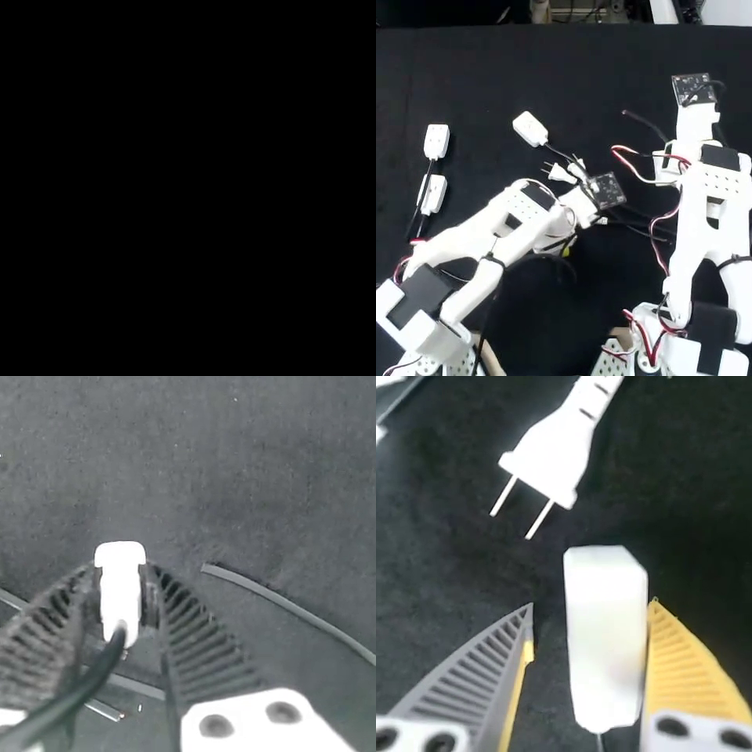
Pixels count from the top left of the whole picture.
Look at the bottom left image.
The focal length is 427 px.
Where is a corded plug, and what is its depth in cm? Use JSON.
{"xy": [119, 603], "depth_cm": 11.9}
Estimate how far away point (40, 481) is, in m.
0.187
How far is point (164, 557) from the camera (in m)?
0.193
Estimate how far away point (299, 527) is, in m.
0.197
